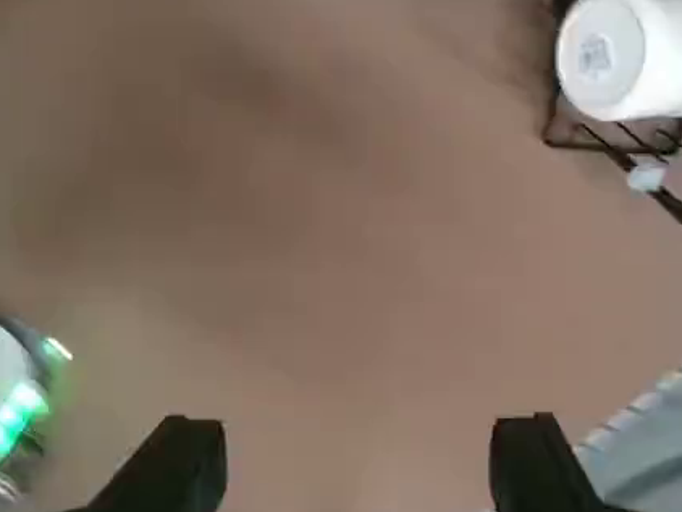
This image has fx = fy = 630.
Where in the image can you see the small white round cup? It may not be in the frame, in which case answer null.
(650, 50)

